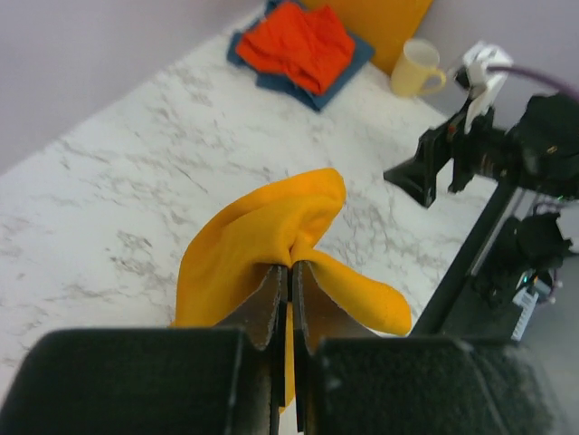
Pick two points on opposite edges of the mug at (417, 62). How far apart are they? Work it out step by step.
Actual size ≈ 11.7 cm
Edges: (417, 39), (417, 95)
Apparent size = 95 − 39 = 56 px
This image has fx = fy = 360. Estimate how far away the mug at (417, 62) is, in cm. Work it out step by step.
Distance from the camera = focal length × actual size ÷ apparent size = 360 × 11.7 ÷ 56 = 75.2 cm
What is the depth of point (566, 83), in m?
0.686
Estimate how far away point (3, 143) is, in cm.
56.3
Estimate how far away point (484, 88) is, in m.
0.336
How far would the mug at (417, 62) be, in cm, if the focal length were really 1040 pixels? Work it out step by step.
Distance from the camera = focal length × actual size ÷ apparent size = 1040 × 11.7 ÷ 56 = 217.3 cm
